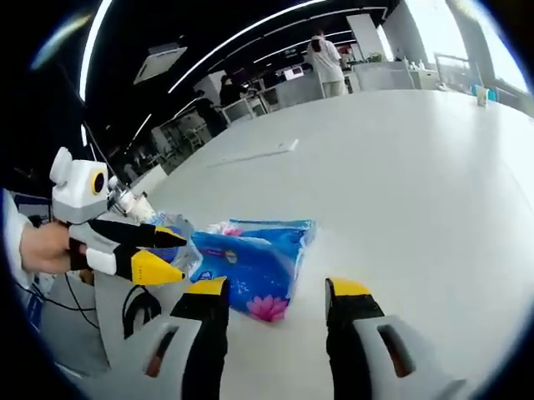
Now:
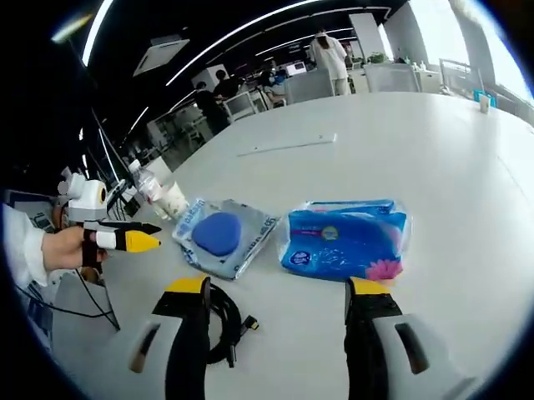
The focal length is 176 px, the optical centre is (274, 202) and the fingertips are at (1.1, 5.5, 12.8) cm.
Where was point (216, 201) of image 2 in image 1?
[173, 214]
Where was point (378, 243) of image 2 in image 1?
[272, 273]
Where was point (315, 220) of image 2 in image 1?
[214, 242]
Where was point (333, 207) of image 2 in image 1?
[249, 228]
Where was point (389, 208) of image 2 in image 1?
[306, 232]
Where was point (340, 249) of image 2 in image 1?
[240, 275]
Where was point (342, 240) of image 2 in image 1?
[241, 265]
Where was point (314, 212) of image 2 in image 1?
[213, 235]
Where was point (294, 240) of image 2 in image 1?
[206, 259]
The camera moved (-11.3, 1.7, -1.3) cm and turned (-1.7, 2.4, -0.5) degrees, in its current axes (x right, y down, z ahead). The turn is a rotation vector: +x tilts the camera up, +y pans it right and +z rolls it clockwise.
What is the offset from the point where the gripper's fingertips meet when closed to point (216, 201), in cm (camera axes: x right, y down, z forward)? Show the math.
In image 1: (173, 214)
Lens distortion: too large to triangulate
Depth ≈ 33.3 cm
Right of the camera ≈ -11.4 cm
Down from the camera ≈ -0.2 cm
From the fingertips = (right, down, depth) − fingertips = (-11.4, -0.2, 33.3) − (1.1, 5.5, 12.8) = (-12.5, -5.7, 20.5) cm
Between the fingers? no
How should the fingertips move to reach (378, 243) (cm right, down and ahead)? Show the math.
In image 1: (272, 273)
Lens distortion: too large to triangulate
Depth ≈ 15.2 cm
Right of the camera ≈ 10.5 cm
Down from the camera ≈ 4.2 cm
From the fingertips = (right, down, depth) − fingertips = (10.5, 4.2, 15.2) − (1.1, 5.5, 12.8) = (9.4, -1.3, 2.4) cm
Between the fingers? no
